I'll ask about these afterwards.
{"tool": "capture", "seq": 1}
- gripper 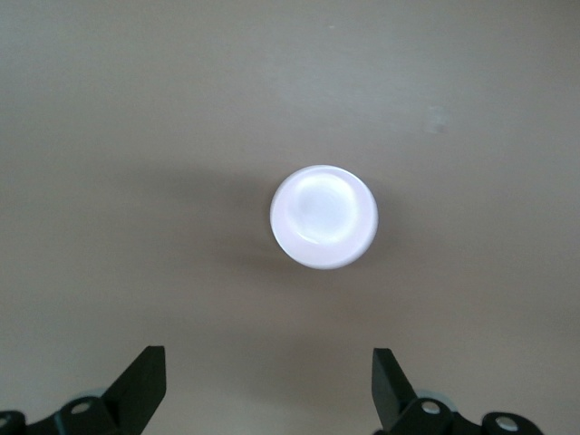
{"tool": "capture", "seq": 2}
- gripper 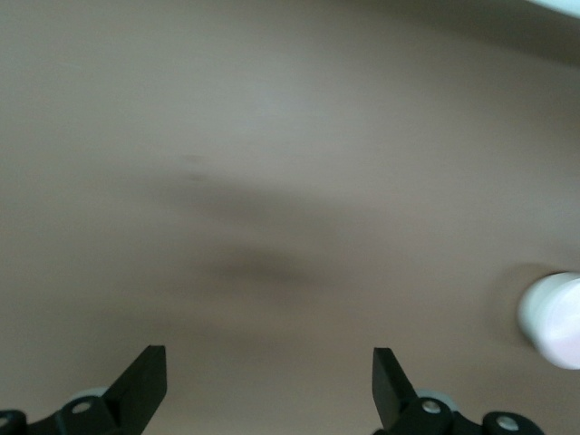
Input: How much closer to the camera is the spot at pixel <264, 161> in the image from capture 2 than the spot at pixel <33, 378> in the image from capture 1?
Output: 12.2 cm
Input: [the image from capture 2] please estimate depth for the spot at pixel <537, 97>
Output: approximately 41.6 cm
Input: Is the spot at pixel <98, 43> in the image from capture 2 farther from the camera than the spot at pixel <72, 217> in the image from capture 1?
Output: nope
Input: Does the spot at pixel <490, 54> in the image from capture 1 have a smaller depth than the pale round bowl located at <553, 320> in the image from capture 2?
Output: yep
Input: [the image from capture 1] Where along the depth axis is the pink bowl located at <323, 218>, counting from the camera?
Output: approximately 44.1 cm
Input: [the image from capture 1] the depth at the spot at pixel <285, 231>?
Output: approximately 44.1 cm
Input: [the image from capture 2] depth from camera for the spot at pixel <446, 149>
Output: approximately 42.0 cm
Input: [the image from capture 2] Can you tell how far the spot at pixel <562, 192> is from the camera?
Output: approximately 44.4 cm
